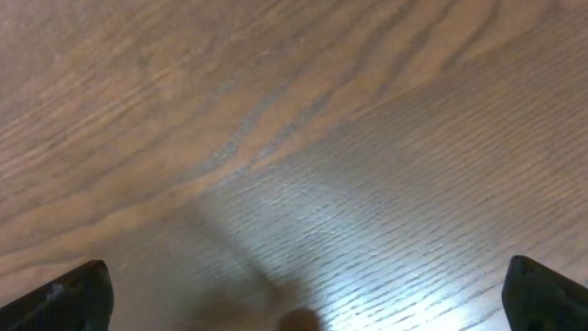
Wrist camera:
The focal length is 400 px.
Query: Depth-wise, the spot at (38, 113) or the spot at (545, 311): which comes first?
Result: The spot at (545, 311) is closer.
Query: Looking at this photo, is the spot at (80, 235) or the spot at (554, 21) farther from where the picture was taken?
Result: I think the spot at (80, 235).
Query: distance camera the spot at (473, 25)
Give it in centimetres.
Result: It's 23.8 centimeters away.
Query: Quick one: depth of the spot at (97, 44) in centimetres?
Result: About 26.8 centimeters.
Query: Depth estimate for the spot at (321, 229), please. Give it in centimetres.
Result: Around 27.5 centimeters.
